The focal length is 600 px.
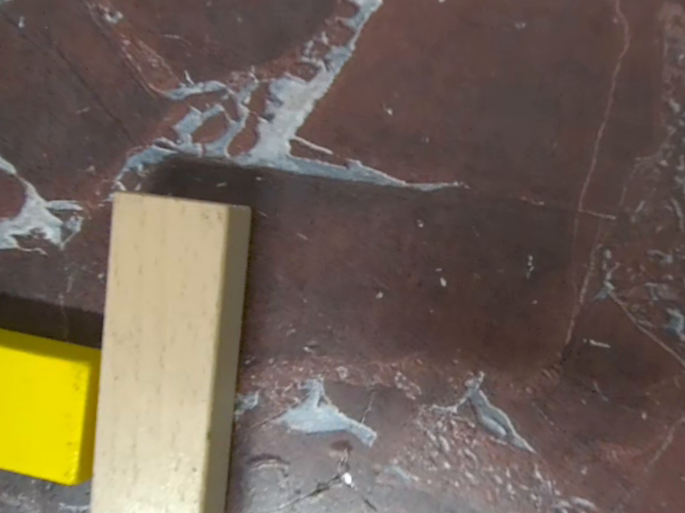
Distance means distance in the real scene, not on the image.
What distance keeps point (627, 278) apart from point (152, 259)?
11.7cm

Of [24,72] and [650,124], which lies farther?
[24,72]

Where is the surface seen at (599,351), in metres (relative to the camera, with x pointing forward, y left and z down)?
(0.143, -0.065, 0.022)

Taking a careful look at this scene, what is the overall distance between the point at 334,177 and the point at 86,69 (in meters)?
0.073

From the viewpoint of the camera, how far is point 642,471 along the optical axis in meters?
0.140

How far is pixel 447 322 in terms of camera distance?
15.3cm

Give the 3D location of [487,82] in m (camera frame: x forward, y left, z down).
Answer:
(0.149, -0.037, -0.041)

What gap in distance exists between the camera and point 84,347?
0.176 meters

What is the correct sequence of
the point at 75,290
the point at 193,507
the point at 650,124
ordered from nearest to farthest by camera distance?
the point at 650,124
the point at 193,507
the point at 75,290

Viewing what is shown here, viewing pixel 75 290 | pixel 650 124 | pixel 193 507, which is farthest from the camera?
pixel 75 290

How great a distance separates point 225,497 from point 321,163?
8.8cm

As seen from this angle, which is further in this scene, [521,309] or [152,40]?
[152,40]

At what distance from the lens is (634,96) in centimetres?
13.9

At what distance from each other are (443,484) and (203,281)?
77 millimetres

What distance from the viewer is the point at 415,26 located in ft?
0.503

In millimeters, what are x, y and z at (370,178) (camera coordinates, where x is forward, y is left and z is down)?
(158, -8, -19)

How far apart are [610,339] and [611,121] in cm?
5.1

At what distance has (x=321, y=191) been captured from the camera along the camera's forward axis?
0.162 m

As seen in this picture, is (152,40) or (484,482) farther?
(152,40)

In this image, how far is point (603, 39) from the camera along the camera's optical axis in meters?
0.140

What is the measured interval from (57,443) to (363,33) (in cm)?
12.4

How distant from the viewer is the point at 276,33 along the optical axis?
0.164 metres

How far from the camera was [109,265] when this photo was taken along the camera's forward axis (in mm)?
163
